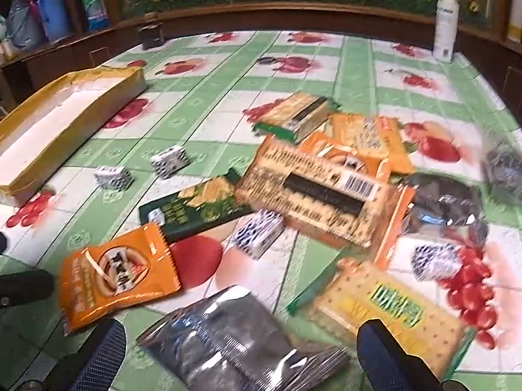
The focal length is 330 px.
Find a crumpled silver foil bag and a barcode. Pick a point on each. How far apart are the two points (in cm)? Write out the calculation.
Crumpled silver foil bag: pixel (239, 358), depth ≈ 15.1 cm
Barcode: pixel (360, 184), depth ≈ 21.5 cm
Offset across the image ≈ 12.7 cm
Depth offset = 21.5 − 15.1 = 6.4 cm
Straight-line distance = √(offset across the image² + depth offset²) = √(12.7² + 6.4²) = 14.2 cm
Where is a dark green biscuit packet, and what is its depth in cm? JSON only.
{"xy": [202, 205], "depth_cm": 25.3}
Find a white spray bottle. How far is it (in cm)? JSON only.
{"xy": [445, 23], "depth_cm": 43.5}
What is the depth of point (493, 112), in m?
0.345
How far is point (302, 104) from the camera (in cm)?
33.0
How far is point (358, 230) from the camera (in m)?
0.202
